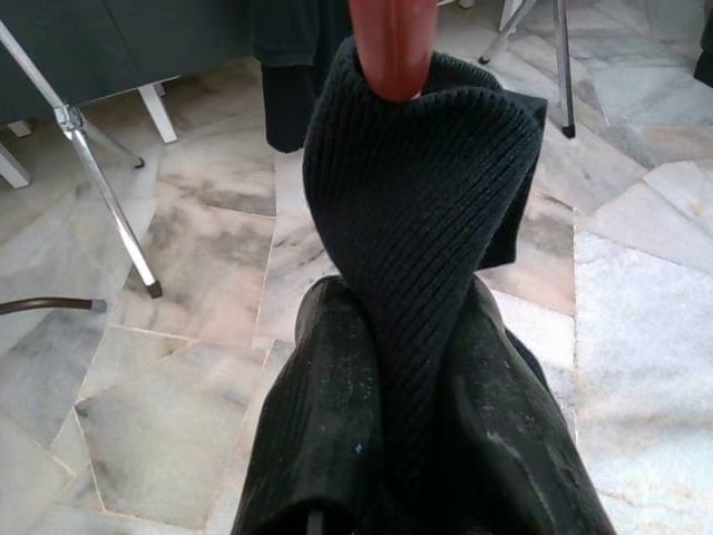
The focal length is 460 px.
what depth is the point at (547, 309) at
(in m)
Roughly 0.871 m from the viewpoint.
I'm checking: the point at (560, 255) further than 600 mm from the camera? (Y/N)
Y.
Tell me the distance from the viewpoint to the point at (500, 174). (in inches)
About 2.6 in.
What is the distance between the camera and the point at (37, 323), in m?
Around 0.917 m.
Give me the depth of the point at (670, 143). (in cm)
Somewhere near 112.1 cm.
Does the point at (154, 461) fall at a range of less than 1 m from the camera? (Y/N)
Y.
